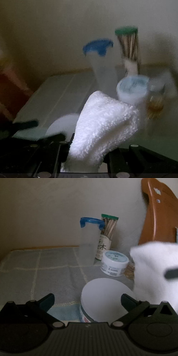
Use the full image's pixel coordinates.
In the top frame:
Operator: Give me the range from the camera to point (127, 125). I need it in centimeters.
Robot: 8.3 cm
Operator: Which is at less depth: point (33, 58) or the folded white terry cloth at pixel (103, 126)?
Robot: the folded white terry cloth at pixel (103, 126)
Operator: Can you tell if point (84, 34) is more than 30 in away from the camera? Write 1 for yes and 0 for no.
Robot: 0
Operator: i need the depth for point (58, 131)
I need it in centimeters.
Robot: 25.2 cm
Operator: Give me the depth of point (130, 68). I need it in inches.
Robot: 14.6 in
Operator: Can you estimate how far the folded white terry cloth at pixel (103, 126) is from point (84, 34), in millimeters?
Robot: 501 mm
